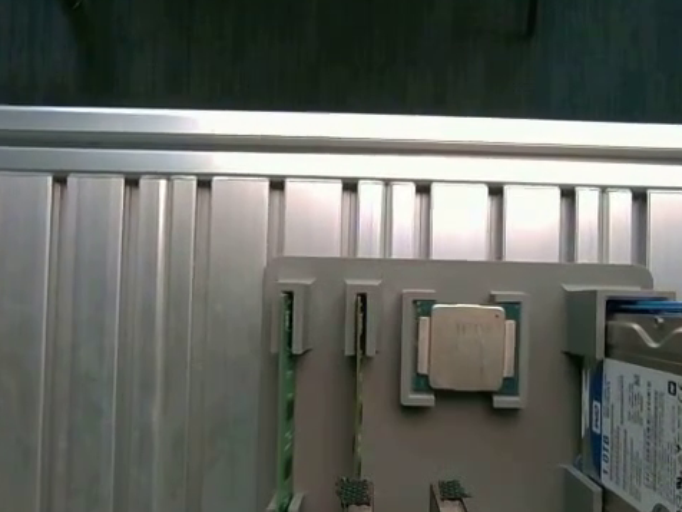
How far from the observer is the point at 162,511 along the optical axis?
30.0 centimetres

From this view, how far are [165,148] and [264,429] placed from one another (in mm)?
163

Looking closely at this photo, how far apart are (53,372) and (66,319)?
0.029 meters

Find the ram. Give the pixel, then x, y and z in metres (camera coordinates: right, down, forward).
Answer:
(358, 392), at (0.009, 0.069, 0.284)

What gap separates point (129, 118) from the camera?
319mm

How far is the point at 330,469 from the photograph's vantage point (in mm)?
290

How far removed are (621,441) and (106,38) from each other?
1.250 metres

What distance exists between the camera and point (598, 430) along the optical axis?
0.258 m

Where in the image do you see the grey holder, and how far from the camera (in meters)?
[397,436], 0.290 meters

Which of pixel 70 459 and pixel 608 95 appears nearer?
pixel 70 459

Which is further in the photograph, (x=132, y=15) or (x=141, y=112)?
(x=132, y=15)

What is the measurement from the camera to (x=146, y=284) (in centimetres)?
31.3

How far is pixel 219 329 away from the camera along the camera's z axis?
1.007 ft

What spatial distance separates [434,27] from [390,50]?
0.106 metres

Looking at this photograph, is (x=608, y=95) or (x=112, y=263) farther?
(x=608, y=95)

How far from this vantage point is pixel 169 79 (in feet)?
3.879

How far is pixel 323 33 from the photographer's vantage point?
3.888 ft

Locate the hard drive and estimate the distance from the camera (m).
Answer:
(669,463), 0.197 m

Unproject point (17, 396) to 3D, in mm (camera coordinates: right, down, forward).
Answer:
(-174, 76, 309)

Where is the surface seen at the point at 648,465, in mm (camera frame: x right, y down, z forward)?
(122, 83, 211)
